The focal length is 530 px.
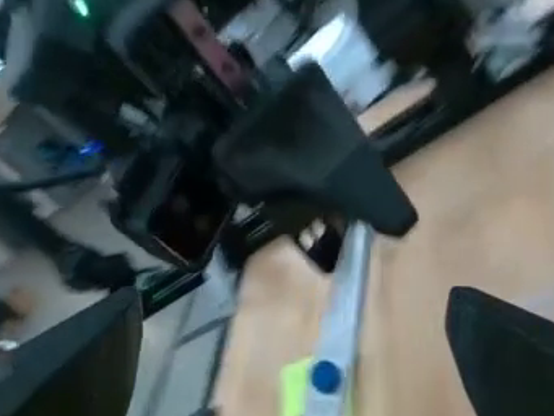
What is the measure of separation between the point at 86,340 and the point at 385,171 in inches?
6.19

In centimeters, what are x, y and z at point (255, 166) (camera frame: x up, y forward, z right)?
(1.8, 22.4, -0.9)

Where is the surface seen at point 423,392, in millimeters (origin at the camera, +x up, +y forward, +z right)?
(-135, 390, 106)

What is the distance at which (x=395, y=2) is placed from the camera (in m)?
0.516

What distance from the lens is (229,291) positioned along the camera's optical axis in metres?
0.690

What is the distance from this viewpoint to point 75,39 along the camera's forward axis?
0.237 meters

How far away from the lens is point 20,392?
0.060 meters

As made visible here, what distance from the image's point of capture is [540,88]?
0.546 meters

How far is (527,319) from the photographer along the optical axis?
0.295ft

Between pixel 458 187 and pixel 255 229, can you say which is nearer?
pixel 458 187

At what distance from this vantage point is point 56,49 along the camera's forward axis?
23.4 cm

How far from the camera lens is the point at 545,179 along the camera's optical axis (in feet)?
1.487

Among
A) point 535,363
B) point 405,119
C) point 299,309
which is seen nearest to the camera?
point 535,363

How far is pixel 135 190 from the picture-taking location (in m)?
0.249

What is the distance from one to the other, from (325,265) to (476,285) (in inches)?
7.51

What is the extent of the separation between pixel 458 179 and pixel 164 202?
0.376 meters

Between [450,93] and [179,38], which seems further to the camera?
[450,93]

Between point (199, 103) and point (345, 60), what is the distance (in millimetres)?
1960

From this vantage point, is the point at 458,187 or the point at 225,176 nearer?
the point at 225,176

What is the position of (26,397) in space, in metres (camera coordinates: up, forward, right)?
(-0.023, 0.060, -0.030)

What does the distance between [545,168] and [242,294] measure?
388mm

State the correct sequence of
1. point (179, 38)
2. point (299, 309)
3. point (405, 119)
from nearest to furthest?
point (179, 38), point (299, 309), point (405, 119)

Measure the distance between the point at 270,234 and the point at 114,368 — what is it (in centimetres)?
64.9
